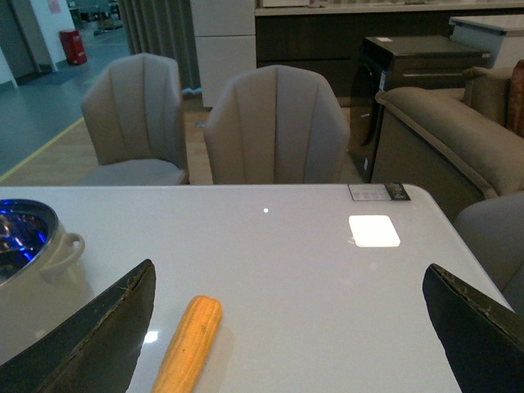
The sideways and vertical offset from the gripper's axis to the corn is 10 centimetres to the left and 28 centimetres down.
